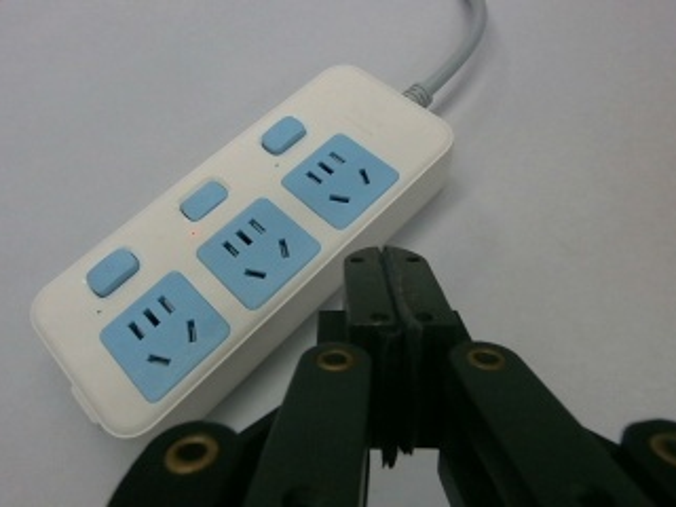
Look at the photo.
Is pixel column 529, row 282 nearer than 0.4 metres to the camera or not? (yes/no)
Yes.
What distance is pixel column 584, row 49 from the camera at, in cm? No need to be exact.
24 centimetres.
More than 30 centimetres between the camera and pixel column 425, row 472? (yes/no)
No.
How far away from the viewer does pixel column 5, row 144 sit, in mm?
244 millimetres.
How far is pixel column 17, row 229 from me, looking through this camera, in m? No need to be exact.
0.22 metres.
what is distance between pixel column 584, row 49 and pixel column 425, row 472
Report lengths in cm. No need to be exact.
23 centimetres.
